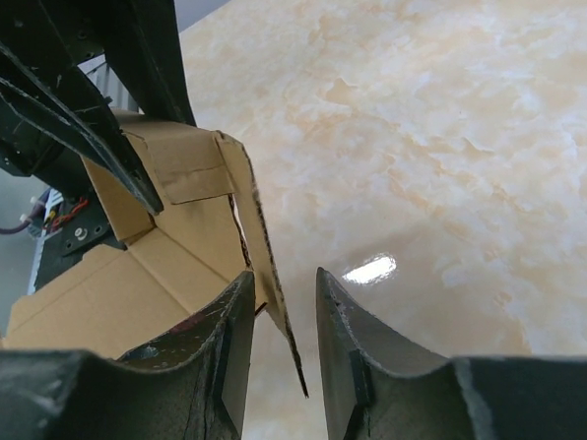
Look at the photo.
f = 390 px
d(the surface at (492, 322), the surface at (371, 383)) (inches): 8.0
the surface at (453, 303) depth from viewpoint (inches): 9.2
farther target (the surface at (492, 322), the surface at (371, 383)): surface at (492, 322)
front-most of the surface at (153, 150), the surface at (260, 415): surface at (153, 150)
